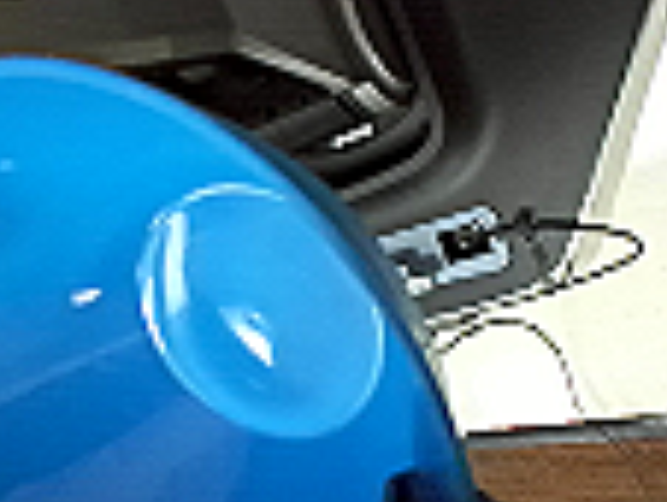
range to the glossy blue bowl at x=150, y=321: 20.6 centimetres.
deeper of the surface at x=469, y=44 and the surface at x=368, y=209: The surface at x=368, y=209.
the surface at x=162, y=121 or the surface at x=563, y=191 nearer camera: The surface at x=162, y=121.
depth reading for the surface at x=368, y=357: 17.5 centimetres.
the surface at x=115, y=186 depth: 17.8 centimetres.
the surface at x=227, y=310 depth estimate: 19.6 centimetres.
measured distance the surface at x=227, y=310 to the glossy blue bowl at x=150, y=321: 3.3 centimetres.
